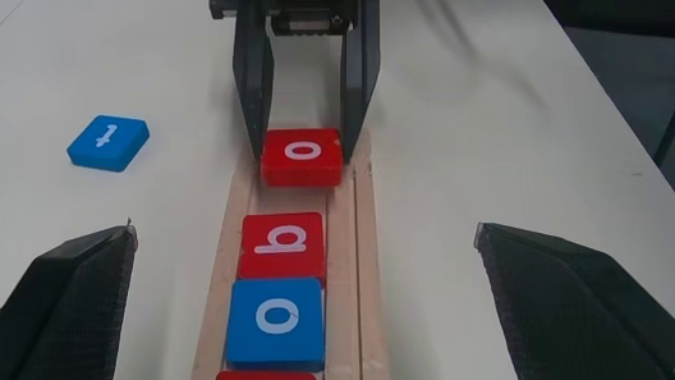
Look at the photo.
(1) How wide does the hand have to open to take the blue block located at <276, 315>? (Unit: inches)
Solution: 1.1 inches
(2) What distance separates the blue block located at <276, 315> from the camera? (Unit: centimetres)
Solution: 14.5 centimetres
